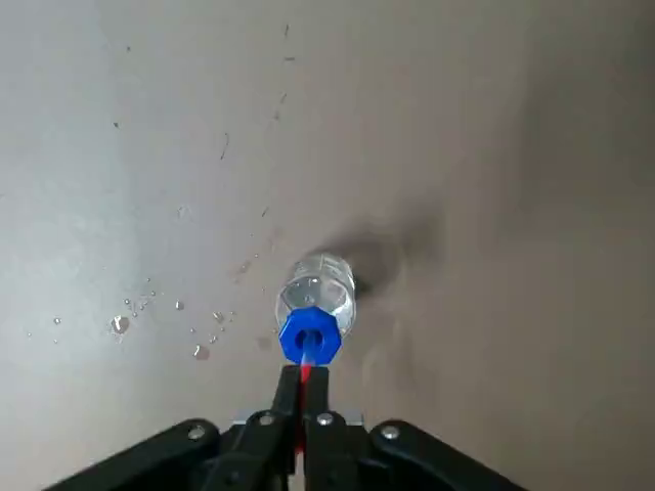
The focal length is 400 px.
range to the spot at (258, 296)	13.3 in
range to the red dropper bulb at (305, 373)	5.7 in
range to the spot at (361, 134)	11.9 in
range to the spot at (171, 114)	11.9 in
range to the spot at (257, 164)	12.2 in
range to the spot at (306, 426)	4.2 in
